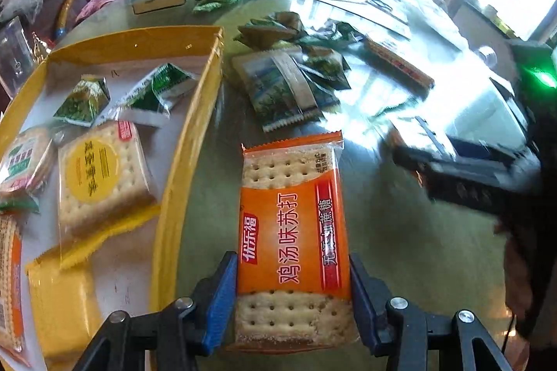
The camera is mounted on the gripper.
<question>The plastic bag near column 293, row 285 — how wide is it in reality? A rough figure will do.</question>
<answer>roughly 52 millimeters</answer>
